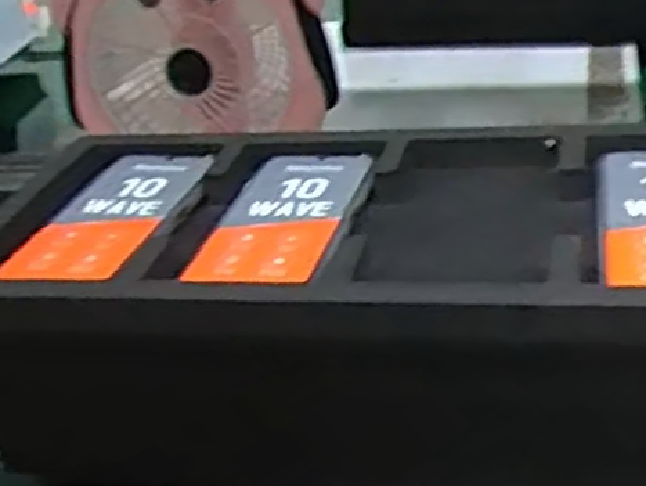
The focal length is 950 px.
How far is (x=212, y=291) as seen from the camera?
1.647 feet

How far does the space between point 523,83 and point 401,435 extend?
0.740 m

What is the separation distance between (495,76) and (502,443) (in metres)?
0.765

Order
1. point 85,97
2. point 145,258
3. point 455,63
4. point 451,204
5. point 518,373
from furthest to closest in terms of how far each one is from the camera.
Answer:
point 455,63, point 85,97, point 451,204, point 145,258, point 518,373

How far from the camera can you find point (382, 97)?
1226 millimetres

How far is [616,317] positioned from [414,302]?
97 mm

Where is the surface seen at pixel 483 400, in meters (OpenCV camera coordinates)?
(0.085, 0.083, 0.496)

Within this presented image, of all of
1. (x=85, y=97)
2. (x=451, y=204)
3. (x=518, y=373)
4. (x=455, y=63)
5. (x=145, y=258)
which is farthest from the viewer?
(x=455, y=63)

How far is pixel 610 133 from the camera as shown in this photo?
1.995 ft

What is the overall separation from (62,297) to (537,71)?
834mm

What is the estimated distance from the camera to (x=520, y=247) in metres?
0.559

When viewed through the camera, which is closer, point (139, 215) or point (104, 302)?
point (104, 302)

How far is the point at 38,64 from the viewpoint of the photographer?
146.5 centimetres

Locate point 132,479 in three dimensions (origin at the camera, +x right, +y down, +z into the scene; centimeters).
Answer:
(-11.7, 14.6, 58.6)

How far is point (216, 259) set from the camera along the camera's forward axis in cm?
54.9

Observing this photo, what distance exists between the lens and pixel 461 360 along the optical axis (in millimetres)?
477

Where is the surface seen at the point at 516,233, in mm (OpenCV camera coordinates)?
(116, -6, 568)

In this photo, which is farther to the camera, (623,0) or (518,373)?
(623,0)

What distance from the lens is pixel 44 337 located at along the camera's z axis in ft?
1.686

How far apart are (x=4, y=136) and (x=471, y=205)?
820mm

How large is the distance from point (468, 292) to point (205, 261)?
16.2 centimetres

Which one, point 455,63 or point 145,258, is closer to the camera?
point 145,258

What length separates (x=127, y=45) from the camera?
3.160ft
